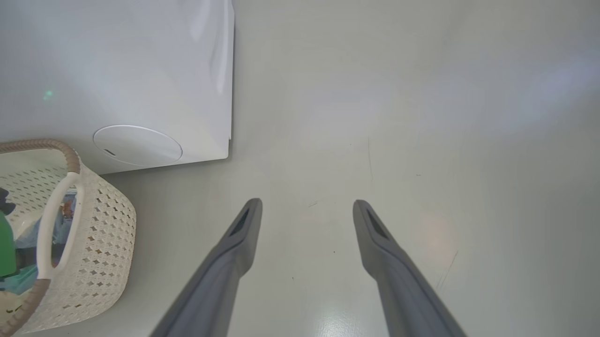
Query: Which is nearer to the camera, would you say: the spot at (413, 166) or the washing machine at pixel (117, 70)?
Result: The washing machine at pixel (117, 70).
Query: From the camera, how far is the spot at (535, 180), in centimeters?
Result: 33.7 centimetres.
Query: Of the two, the spot at (146, 48) and the spot at (334, 203), which one is farther back?
Result: The spot at (334, 203).
